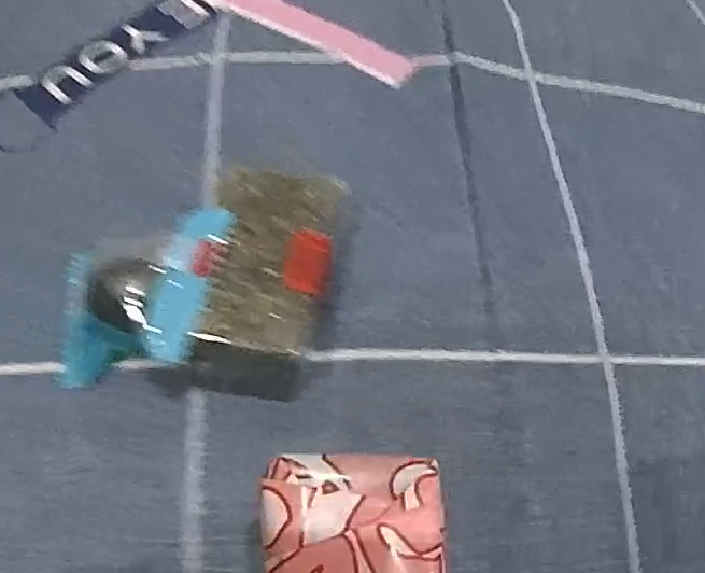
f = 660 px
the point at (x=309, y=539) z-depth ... 0.106m
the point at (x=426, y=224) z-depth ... 0.217m
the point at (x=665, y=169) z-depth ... 0.248m
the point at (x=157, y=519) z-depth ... 0.163m
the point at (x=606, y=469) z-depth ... 0.183m
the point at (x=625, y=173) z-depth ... 0.243m
